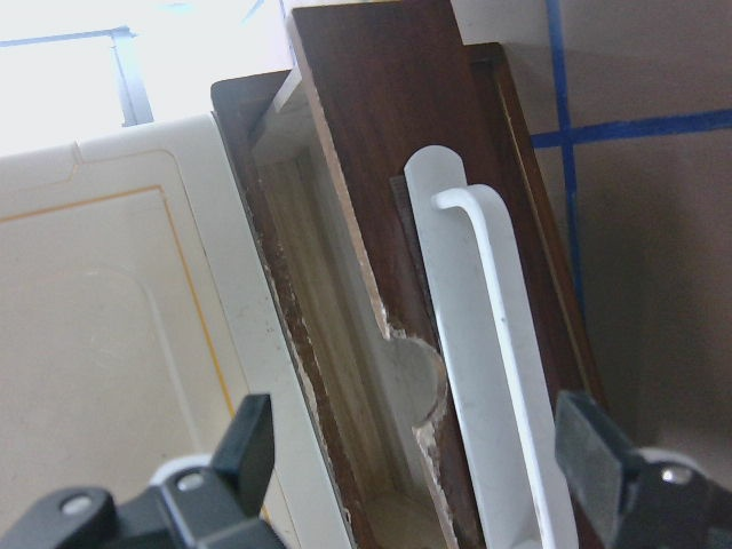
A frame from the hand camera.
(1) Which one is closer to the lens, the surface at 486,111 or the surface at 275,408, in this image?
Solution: The surface at 275,408.
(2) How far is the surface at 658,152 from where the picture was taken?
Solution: 29.4 cm.
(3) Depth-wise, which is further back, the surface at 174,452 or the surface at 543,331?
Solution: The surface at 543,331.
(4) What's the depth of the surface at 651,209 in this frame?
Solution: 30.9 cm.
